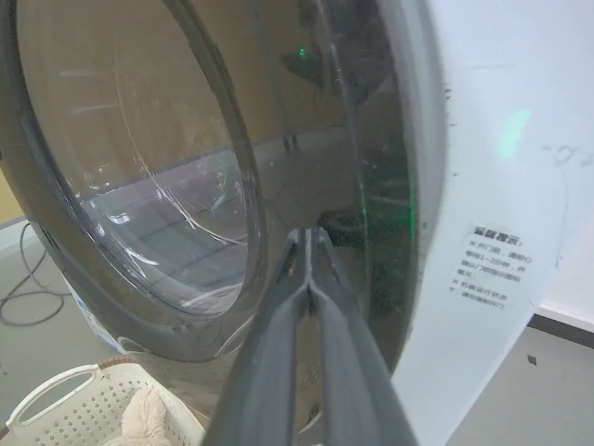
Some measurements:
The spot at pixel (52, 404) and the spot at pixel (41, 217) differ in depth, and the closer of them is the spot at pixel (41, 217).
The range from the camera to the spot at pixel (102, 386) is 44.6 cm.
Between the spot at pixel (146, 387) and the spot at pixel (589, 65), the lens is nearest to the spot at pixel (589, 65).
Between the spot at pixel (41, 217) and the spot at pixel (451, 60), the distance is 42.2 cm.
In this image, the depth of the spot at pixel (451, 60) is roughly 12.9 cm.
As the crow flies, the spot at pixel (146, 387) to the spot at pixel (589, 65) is 58.7 cm.
